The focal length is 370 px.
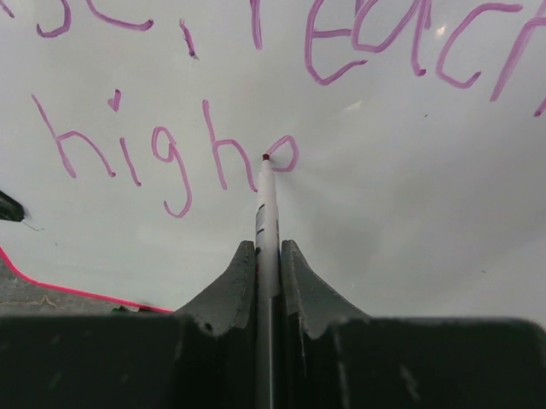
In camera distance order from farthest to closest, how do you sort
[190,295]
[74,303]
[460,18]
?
[74,303] → [190,295] → [460,18]

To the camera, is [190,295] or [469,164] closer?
[469,164]

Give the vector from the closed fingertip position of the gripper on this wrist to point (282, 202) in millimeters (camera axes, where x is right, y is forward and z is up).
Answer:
(6, 56, 19)

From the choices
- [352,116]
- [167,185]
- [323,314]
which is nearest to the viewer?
[323,314]

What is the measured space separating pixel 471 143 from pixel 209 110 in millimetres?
119

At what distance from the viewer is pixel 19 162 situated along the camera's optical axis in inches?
8.86

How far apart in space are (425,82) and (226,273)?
11.0 centimetres

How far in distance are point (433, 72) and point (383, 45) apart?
0.075ft

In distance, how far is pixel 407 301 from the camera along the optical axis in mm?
243

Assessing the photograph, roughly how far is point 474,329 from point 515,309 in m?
0.244

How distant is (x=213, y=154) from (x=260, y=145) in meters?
0.027

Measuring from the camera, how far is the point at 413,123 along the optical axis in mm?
159

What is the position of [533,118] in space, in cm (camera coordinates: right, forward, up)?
(10.6, 14.8, 3.5)

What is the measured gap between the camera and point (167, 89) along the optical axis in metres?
0.172

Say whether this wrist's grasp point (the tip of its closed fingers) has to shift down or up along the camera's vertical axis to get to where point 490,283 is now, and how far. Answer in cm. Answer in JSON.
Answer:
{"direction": "down", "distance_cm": 2.9}

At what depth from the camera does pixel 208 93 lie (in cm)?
16.9

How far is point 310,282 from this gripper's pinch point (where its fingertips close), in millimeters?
52

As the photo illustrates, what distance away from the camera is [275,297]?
4.47 inches

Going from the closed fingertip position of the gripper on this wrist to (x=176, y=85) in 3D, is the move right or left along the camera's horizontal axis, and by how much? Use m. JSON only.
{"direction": "left", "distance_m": 0.044}

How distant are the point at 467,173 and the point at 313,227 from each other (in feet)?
0.277

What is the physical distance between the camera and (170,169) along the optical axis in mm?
205

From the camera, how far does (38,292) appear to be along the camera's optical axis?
346 mm

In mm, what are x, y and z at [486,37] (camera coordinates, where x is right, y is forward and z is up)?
(78, 132, 61)

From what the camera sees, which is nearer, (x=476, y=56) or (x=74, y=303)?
(x=476, y=56)

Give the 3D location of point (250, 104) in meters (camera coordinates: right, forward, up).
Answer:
(-0.010, 0.169, 0.046)

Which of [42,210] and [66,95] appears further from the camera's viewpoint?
[42,210]

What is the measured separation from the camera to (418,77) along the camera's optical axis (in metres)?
0.146
